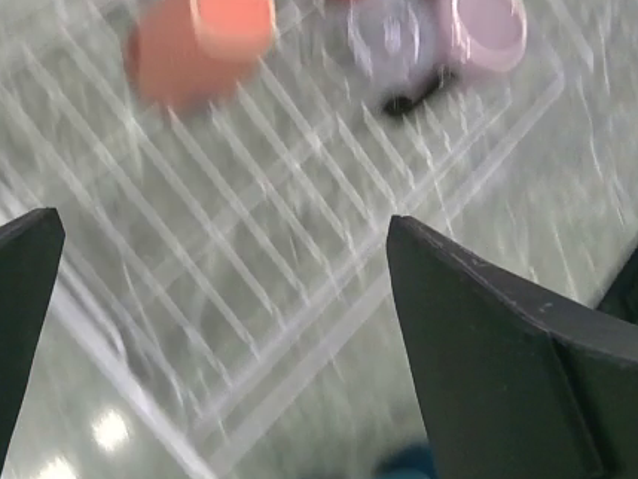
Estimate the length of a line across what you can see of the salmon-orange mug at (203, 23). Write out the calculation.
Physical size ~ 7.1 cm
Edges: (155, 1), (264, 52)
Size in the image = sqrt((264 - 155)**2 + (52 - 1)**2) = 120 px
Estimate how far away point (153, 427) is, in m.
0.408
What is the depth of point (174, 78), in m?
0.348
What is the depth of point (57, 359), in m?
0.390
